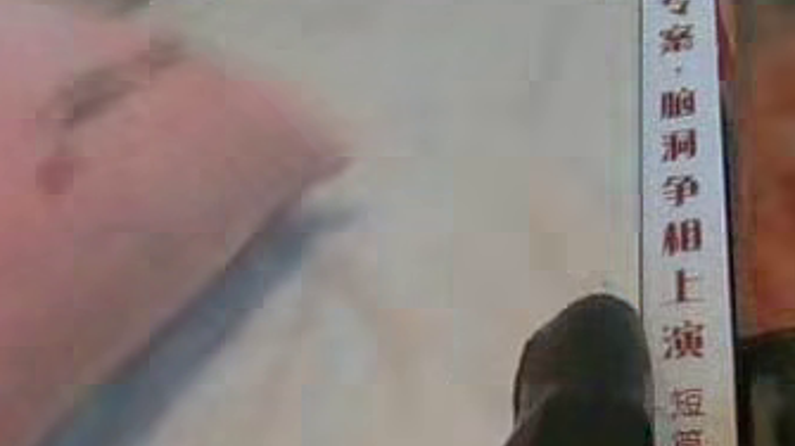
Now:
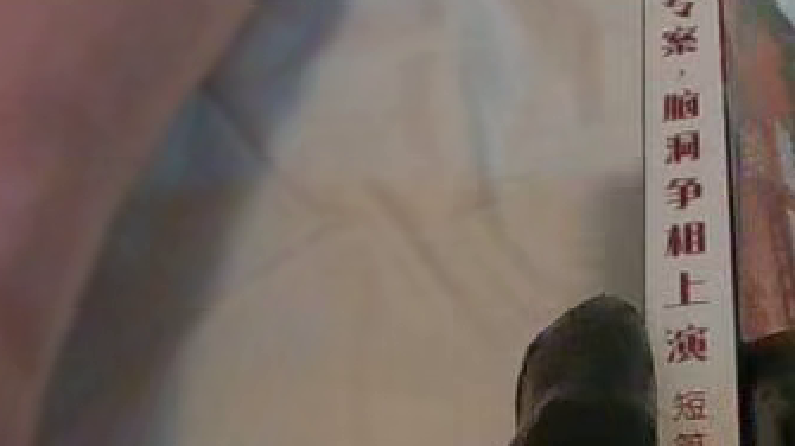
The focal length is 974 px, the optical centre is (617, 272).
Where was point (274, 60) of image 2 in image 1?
[179, 366]
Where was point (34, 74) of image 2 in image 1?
[22, 342]
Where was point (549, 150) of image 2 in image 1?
[360, 432]
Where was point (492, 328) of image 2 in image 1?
out of view
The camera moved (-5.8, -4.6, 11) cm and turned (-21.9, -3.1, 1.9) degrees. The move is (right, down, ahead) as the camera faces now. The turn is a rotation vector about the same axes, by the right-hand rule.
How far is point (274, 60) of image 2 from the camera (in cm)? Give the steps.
In image 1: (179, 366)
Lens distortion: small
Corrected for the turn = (179, 366) rotated by (21.9, 3.1, -1.9) degrees = (225, 2)
Disparity in y = 2 - 60 = -58 px
Pixels from centre = 2 - 272 = -270 px
Depth = (focal length * move down - pixels from centre * move ahead) / disparity = (974 * (-4.6) - (-270) * 11) / (-58) = (-4480.4 - (-2970)) / (-58) = -1510.4 / (-58) = 26.0 cm
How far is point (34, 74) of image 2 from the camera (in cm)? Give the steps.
In image 1: (22, 342)
Lens distortion: small
Corrected for the turn = (22, 342) rotated by (21.9, 3.1, -1.9) degrees = (65, -17)
Disparity in y = -17 - 74 = -91 px
Pixels from centre = -17 - 272 = -289 px
Depth = (focal length * move down - pixels from centre * move ahead) / disparity = (974 * (-4.6) - (-289) * 11) / (-91) = (-4480.4 - (-3179)) / (-91) = -1301.4 / (-91) = 14.3 cm
